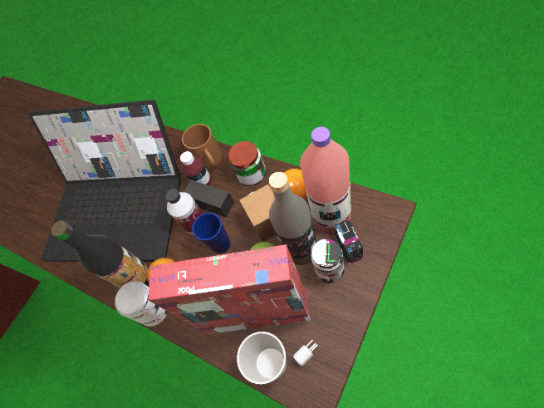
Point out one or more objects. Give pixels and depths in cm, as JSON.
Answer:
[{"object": "box", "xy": [232, 290], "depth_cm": 60.2}, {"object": "bottle", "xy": [326, 181], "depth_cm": 70.5}, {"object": "cup", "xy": [262, 358], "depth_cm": 80.3}, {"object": "laptop", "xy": [111, 175], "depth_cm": 107.9}]

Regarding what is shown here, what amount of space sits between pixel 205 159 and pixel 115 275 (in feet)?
1.23

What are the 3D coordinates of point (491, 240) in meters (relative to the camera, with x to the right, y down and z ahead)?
(0.954, 0.160, 1.755)

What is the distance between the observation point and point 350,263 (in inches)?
34.07

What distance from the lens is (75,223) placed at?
1.05m

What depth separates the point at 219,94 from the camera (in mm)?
2495

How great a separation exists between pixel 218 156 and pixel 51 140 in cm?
43.9

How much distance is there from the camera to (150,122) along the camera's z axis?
96.4 cm

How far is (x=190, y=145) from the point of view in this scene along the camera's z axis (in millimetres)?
1054

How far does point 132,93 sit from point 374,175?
5.540 feet

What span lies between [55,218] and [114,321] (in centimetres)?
101.0

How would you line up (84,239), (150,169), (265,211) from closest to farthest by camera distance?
(84,239), (265,211), (150,169)

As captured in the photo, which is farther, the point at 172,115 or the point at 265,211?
the point at 172,115

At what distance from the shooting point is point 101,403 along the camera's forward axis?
1.73 m

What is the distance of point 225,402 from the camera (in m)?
1.64

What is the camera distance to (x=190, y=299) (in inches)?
24.56

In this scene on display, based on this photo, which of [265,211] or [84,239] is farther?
[265,211]

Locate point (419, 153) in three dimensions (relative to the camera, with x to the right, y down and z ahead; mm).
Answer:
(738, -254, 2028)
